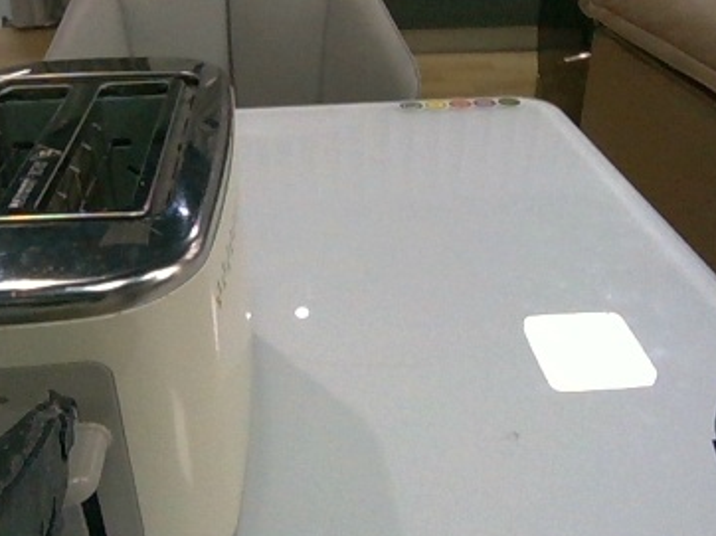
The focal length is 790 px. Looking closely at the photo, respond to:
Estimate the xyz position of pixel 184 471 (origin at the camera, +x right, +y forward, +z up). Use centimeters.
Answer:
(-6.7, 30.4, -7.9)

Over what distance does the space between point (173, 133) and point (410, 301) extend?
267 millimetres

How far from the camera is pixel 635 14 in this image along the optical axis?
1.595 metres

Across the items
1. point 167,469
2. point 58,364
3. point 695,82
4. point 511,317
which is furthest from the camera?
point 695,82

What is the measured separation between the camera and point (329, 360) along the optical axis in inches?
20.41

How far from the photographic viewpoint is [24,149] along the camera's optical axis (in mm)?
415

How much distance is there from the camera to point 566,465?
0.451 meters

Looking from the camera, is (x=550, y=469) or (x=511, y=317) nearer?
(x=550, y=469)

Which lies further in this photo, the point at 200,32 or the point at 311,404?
the point at 200,32

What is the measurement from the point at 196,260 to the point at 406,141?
0.558 meters

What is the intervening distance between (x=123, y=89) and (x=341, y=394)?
0.223 m

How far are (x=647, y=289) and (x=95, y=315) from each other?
1.500 feet

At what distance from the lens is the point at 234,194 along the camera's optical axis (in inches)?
14.17

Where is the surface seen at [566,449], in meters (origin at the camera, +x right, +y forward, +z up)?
(0.117, 0.461, -0.103)

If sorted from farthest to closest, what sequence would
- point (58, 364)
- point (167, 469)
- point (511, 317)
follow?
point (511, 317) > point (167, 469) > point (58, 364)

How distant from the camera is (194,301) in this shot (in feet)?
0.917

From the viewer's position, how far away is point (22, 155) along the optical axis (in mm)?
411

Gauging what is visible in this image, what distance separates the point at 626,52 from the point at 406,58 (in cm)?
84.2

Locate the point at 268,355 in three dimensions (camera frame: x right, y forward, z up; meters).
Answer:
(-0.060, 0.520, -0.057)

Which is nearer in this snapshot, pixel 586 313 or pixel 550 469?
pixel 550 469

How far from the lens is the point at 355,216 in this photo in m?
0.678

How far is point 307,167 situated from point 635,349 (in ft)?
1.145

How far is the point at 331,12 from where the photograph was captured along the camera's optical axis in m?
1.014
